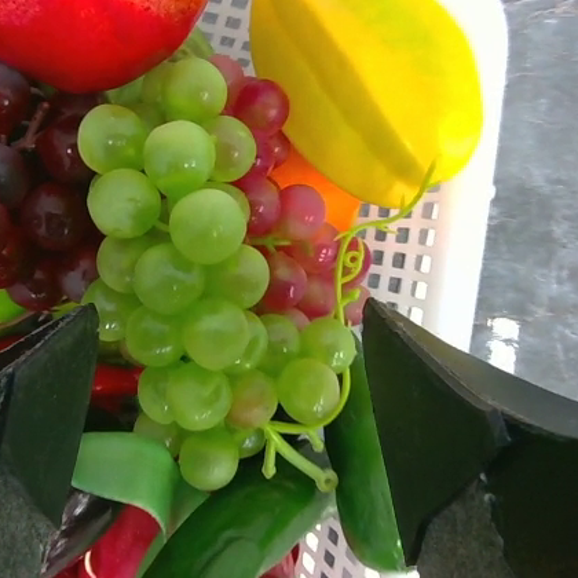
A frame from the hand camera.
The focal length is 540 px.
jaw tip to the red apple near (x=81, y=0) distance:
3.5 inches.
tool tip to the white basket near (x=427, y=264):
3.6 inches.
fingertip-to-food near (x=387, y=131) distance:
3.1 inches.
